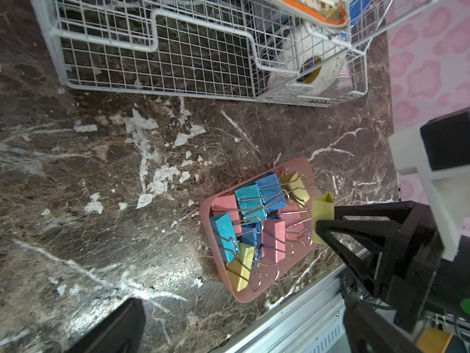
Report fingertip-to-pink case at x=300, y=165 range. [mm] Digits only.
Answer:
292
